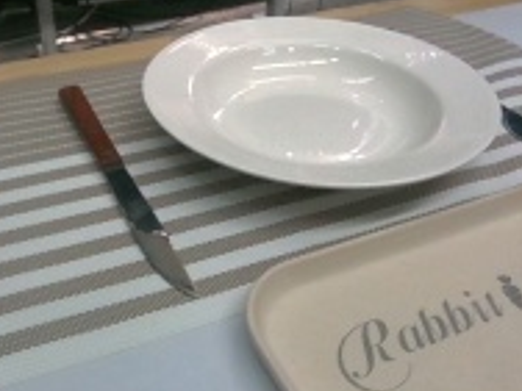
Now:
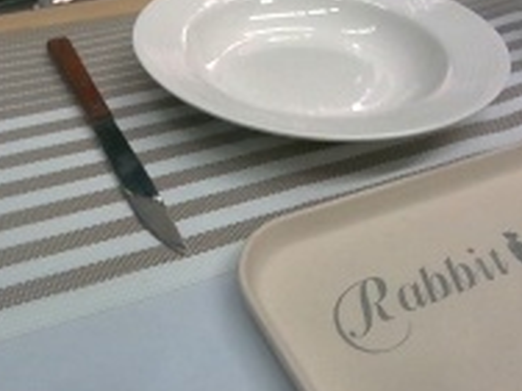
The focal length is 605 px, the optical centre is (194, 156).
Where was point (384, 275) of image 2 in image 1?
[384, 318]
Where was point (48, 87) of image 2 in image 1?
[60, 134]
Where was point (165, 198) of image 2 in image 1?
[174, 242]
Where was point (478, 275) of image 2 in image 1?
[475, 318]
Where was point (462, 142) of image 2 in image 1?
[455, 189]
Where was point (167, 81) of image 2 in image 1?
[176, 130]
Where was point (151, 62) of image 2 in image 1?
[160, 111]
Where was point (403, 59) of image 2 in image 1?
[400, 107]
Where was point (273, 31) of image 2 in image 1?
[275, 80]
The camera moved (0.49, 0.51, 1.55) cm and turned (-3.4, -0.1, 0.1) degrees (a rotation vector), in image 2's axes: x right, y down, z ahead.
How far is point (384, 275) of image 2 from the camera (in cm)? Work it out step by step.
Same point in image 1: (384, 318)
Lens distortion: small
With the camera's turn undone = (384, 318) rotated by (3.4, 0.1, -0.1) degrees = (383, 280)
Parallax in y = 280 - 275 = 5 px, too small to triangulate
Estimated depth ≈ 24.9 cm
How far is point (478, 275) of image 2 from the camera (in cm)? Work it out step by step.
Same point in image 1: (475, 318)
Lens distortion: small
With the camera's turn undone = (475, 318) rotated by (3.4, 0.1, -0.1) degrees = (473, 280)
Parallax in x = 473 - 478 = -5 px, too small to triangulate
Estimated depth ≈ 24.9 cm
